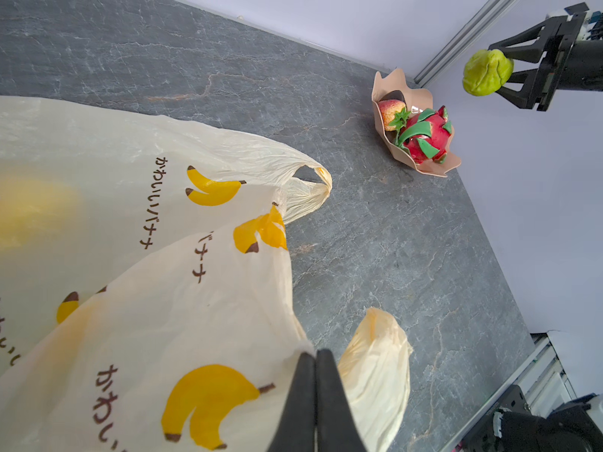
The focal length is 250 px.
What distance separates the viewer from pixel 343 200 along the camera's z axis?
0.434 m

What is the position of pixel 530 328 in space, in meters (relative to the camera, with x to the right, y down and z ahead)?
(0.569, 0.238, 0.616)

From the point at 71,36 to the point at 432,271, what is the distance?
2.066 feet

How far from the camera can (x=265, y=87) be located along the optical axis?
439mm

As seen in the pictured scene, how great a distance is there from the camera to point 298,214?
37.3 centimetres

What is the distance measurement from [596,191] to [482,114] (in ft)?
0.928

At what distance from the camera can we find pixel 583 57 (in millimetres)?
316

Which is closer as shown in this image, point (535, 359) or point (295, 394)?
point (295, 394)

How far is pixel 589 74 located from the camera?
1.047 ft

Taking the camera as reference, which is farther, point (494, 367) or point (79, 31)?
point (494, 367)

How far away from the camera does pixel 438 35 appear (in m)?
0.656

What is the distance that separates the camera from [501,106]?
0.607m

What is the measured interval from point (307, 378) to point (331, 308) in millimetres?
283

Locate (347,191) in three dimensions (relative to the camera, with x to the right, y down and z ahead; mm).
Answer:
(82, -56, 446)

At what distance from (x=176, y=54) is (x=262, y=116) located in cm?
14.4

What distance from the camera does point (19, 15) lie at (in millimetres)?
296

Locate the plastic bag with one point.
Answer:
(148, 273)

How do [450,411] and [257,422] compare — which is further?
[450,411]
